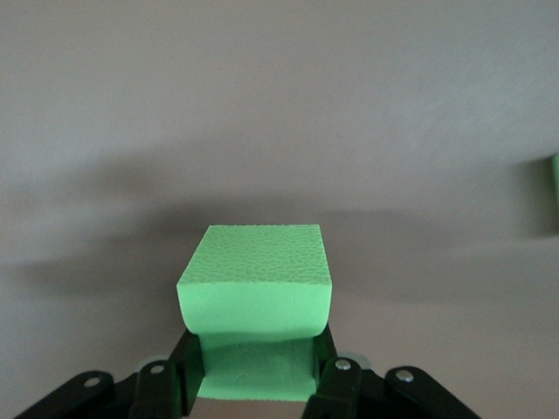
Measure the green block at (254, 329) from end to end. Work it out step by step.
Physical size: about 8.0 cm
Edge pixels: (254, 226), (254, 398)
Apparent size = 398 - 226 = 172 px
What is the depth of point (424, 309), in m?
0.273
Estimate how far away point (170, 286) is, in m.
0.304
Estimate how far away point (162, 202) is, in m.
0.294
